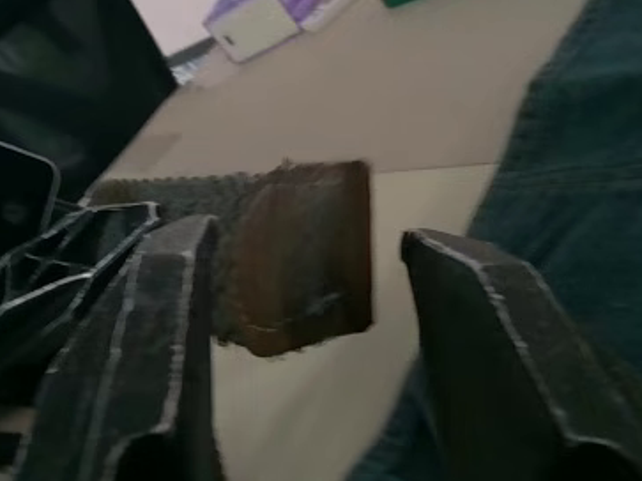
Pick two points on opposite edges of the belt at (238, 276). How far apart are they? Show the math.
Physical size ~ 3.4 cm
Edge pixels: (230, 175), (245, 348)
Apparent size = sqrt((245 - 230)**2 + (348 - 175)**2) = 174 px
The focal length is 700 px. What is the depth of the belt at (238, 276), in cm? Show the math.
Depth = focal length * physical size / apparent size = 700 * 3.4 / 174 = 13.7 cm
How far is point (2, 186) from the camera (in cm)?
22.2
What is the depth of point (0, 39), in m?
1.045
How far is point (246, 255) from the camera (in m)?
0.131
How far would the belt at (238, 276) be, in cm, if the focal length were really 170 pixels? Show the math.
Depth = focal length * physical size / apparent size = 170 * 3.4 / 174 = 3.3 cm
